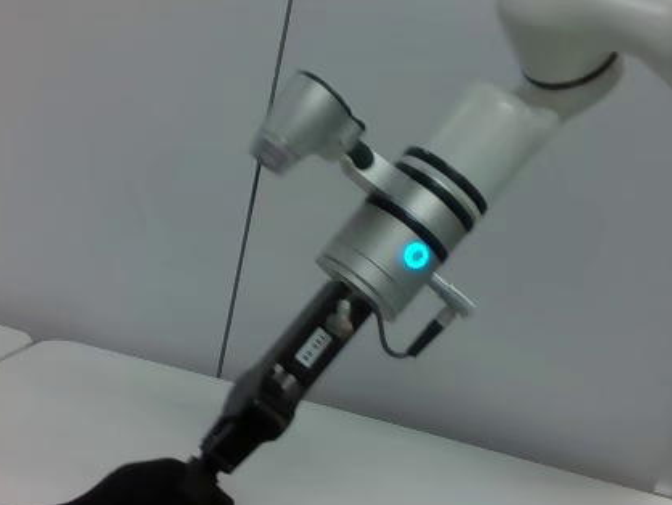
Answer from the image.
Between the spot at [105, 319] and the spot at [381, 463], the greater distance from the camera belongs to the spot at [105, 319].
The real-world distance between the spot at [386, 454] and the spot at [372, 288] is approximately 0.290 m.
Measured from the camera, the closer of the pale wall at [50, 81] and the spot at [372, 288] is the spot at [372, 288].
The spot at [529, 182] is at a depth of 0.812 m.
